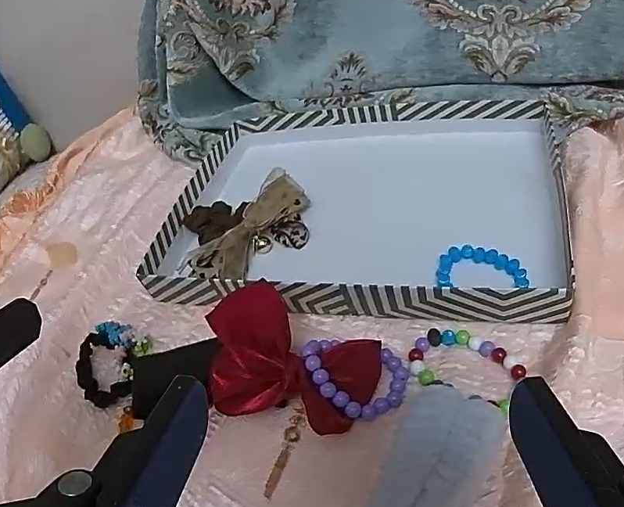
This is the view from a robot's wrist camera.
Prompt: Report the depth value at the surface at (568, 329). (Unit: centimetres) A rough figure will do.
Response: About 27 centimetres

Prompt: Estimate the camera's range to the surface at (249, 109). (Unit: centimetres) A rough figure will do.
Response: About 57 centimetres

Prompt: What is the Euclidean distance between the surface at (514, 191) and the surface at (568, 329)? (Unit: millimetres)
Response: About 147 millimetres

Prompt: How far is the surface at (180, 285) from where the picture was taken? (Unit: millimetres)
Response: About 369 millimetres

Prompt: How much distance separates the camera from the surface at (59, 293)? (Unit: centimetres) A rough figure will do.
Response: About 46 centimetres

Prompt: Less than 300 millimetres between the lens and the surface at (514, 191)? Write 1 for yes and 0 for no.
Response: 0

